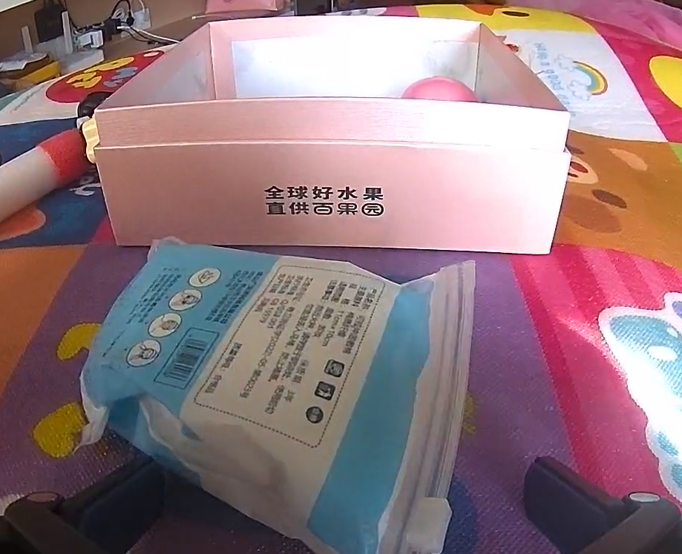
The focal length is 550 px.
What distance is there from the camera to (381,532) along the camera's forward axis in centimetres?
10.7

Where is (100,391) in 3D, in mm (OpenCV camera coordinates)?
(-64, 30, 136)

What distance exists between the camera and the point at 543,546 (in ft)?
0.424

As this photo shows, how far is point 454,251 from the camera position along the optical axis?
239 mm

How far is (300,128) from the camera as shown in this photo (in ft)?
0.693

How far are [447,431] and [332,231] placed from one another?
0.414 feet

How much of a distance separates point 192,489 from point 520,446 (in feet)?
0.324

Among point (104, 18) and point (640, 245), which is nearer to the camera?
point (640, 245)

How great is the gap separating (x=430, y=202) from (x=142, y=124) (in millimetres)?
122

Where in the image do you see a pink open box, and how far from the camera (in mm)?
[335,188], 223 mm

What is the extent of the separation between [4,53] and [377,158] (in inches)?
66.16

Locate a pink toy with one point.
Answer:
[438, 90]

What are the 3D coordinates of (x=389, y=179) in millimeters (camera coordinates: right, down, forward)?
(20, -39, 220)

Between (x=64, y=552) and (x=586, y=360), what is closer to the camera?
(x=64, y=552)

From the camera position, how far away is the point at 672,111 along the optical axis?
42.9 centimetres

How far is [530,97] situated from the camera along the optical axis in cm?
24.5

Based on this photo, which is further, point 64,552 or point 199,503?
point 199,503

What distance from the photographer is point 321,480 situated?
0.357ft

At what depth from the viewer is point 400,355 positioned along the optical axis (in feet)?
0.428
